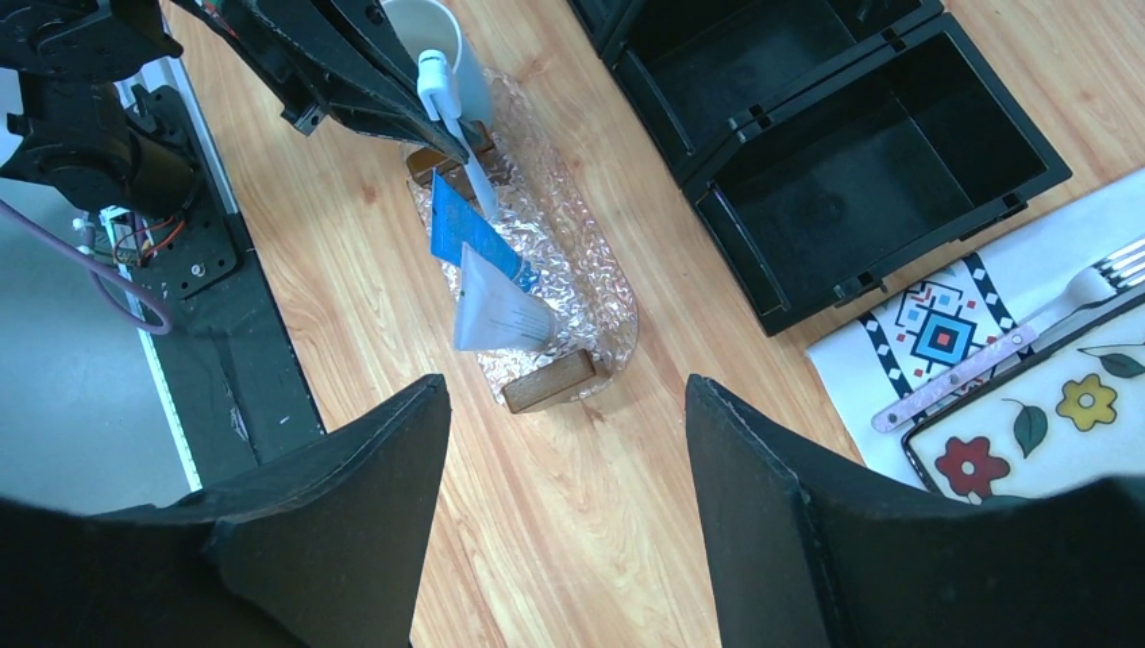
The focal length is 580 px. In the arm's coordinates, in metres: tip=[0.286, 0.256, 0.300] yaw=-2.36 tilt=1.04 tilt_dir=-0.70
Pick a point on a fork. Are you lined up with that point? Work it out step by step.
Fork: pixel (1107, 277)
Spot straight below the gripper: (622, 405)
Error right in the image: about 0.314 m
Error up in the image: about 0.079 m
Image right, in the arm's axes = (cos(yaw), sin(yaw)) = (cos(-2.36), sin(-2.36)) = (-0.710, -0.704)
Image up, in the arm's axes = (-sin(yaw), cos(yaw)) = (0.704, -0.710)
Move = error right * image right + error up * image up = 0.314 * (-0.710, -0.704) + 0.079 * (0.704, -0.710) = (-0.167, -0.277) m
Goal = tip + move = (0.286, 0.256) + (-0.167, -0.277) = (0.119, -0.021) m
Length of the move = sqrt((-0.167)^2 + (-0.277)^2) = 0.323 m
Lined up (within 0.02 m)? 0.323 >= 0.02, so no
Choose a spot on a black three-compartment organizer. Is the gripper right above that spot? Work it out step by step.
Black three-compartment organizer: pixel (852, 145)
Spot straight below the gripper: (622, 405)
Error right in the image: about 0.170 m
Error up in the image: about 0.185 m
Image right, in the arm's axes = (cos(yaw), sin(yaw)) = (cos(-2.36), sin(-2.36)) = (-0.710, -0.704)
Image up, in the arm's axes = (-sin(yaw), cos(yaw)) = (0.704, -0.710)
Move = error right * image right + error up * image up = 0.170 * (-0.710, -0.704) + 0.185 * (0.704, -0.710) = (0.010, -0.251) m
Goal = tip + move = (0.286, 0.256) + (0.010, -0.251) = (0.296, 0.005) m
Length of the move = sqrt(0.010^2 + (-0.251)^2) = 0.251 m
Lined up (within 0.02 m)? 0.251 >= 0.02, so no
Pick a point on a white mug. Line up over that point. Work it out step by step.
White mug: pixel (431, 27)
Spot straight below the gripper: (622, 405)
Error right in the image: about -0.121 m
Error up in the image: about 0.257 m
Image right, in the arm's axes = (cos(yaw), sin(yaw)) = (cos(-2.36), sin(-2.36)) = (-0.710, -0.704)
Image up, in the arm's axes = (-sin(yaw), cos(yaw)) = (0.704, -0.710)
Move = error right * image right + error up * image up = -0.121 * (-0.710, -0.704) + 0.257 * (0.704, -0.710) = (0.267, -0.097) m
Goal = tip + move = (0.286, 0.256) + (0.267, -0.097) = (0.553, 0.159) m
Length of the move = sqrt(0.267^2 + (-0.097)^2) = 0.284 m
Already lined up (within 0.02 m)? 0.284 >= 0.02, so no
